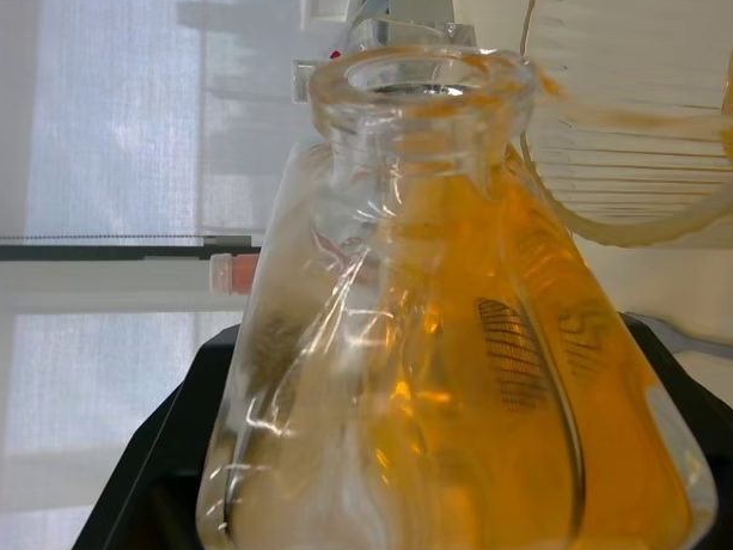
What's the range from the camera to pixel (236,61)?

Approx. 80.0 cm.

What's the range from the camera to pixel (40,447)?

Approx. 66.3 cm.

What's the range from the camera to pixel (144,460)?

Approx. 6.1 cm.

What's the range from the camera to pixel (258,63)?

Approx. 80.7 cm.

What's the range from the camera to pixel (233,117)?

Approx. 78.1 cm.

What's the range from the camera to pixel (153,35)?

Approx. 77.5 cm.

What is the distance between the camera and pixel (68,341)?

Approx. 68.4 cm.

